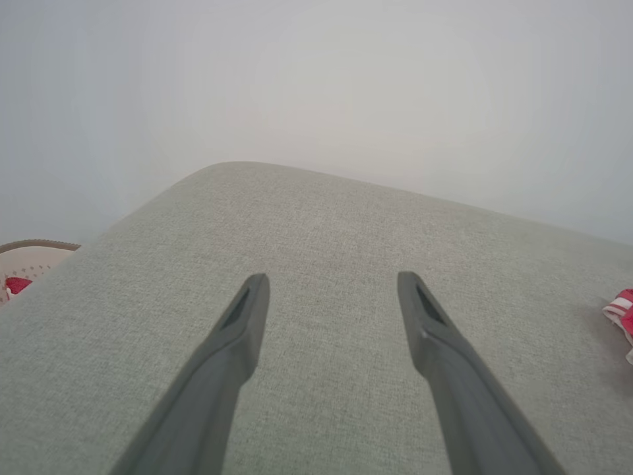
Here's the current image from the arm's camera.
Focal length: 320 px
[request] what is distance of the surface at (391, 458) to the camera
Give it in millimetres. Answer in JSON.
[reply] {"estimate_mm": 177}
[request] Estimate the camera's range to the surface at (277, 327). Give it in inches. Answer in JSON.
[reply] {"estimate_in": 9.3}
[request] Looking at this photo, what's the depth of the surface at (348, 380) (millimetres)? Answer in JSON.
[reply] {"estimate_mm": 208}
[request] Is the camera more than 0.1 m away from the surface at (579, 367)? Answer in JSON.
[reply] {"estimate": true}
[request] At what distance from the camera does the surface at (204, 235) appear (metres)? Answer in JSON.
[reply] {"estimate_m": 0.325}
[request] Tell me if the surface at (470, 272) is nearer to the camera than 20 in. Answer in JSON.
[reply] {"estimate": true}
